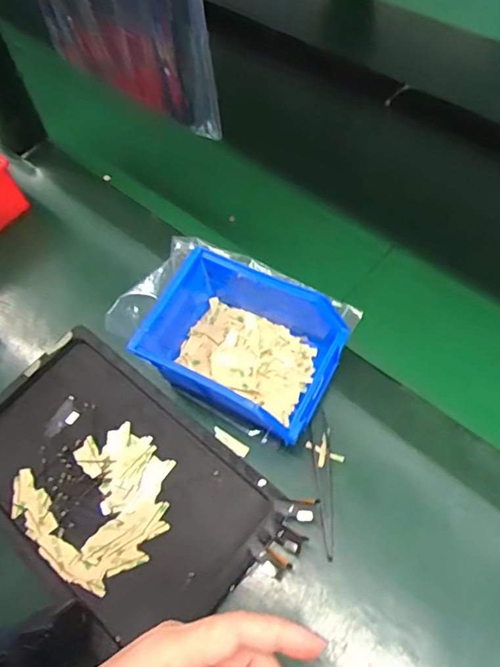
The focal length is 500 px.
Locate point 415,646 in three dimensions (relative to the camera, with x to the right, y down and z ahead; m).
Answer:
(0.110, 0.208, 0.333)

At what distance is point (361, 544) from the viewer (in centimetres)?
36.7

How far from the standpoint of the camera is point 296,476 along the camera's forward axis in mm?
396

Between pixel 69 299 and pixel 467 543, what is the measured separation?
1.714ft

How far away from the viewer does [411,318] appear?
1.598ft

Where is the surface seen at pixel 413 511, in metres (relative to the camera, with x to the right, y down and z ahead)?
(0.122, 0.133, 0.376)

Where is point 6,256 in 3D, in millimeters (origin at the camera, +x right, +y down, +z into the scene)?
(-300, -94, 620)

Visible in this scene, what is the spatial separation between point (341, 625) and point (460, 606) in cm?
8.2

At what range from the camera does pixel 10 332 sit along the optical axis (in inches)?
20.40

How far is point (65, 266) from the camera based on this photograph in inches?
25.44

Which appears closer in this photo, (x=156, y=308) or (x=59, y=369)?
(x=156, y=308)

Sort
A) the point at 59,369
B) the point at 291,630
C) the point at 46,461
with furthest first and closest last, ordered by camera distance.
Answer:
the point at 59,369 > the point at 46,461 > the point at 291,630

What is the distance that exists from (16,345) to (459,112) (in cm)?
58.7

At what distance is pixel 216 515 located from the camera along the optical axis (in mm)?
373

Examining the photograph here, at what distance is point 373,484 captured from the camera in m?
0.389

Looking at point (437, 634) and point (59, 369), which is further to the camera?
point (59, 369)

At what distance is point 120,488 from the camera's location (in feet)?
1.287

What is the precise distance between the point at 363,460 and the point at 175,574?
0.166 m

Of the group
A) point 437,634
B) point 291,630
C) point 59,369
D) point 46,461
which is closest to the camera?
point 291,630

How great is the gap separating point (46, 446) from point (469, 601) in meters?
0.345

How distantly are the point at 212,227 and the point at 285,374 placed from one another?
458 millimetres

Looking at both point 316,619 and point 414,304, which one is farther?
point 414,304

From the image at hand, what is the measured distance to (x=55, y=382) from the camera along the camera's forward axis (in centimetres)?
47.1
